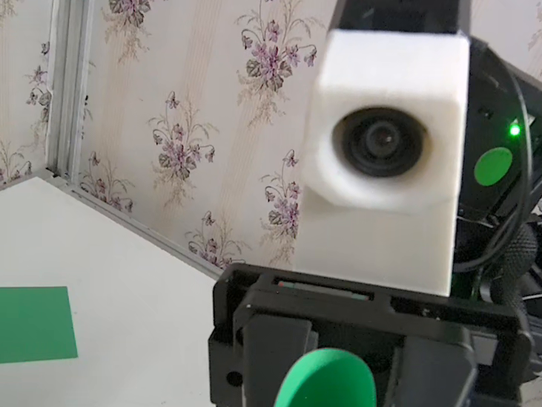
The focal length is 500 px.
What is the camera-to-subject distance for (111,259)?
724 mm

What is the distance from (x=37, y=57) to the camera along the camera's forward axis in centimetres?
81.7

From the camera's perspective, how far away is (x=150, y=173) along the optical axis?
88.8 centimetres

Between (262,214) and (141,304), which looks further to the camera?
(262,214)

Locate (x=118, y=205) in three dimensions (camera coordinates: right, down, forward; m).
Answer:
(-0.285, 0.009, 0.939)

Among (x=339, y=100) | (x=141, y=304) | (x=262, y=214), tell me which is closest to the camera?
(x=339, y=100)

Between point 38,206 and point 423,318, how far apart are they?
74.1 cm

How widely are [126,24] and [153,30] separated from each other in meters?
0.048

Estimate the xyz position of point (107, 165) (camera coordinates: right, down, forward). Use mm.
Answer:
(-296, -57, 922)

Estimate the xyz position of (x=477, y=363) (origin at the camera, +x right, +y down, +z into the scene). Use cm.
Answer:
(6.2, 4.5, 14.4)

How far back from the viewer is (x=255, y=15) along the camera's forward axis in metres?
0.738

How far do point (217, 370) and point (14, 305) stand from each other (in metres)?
0.517

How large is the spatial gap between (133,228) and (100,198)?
17.4cm

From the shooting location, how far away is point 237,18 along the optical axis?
0.749 metres

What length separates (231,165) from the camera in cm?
81.7

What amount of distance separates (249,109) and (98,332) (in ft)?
1.234

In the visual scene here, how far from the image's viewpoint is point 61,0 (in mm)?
816

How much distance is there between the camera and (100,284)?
0.674 meters

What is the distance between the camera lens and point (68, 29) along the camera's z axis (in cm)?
83.5

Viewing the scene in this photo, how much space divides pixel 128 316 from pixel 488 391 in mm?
557

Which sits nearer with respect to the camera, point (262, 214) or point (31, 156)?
point (262, 214)

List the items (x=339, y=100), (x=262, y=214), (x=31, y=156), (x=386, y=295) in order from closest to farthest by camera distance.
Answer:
1. (x=339, y=100)
2. (x=386, y=295)
3. (x=262, y=214)
4. (x=31, y=156)
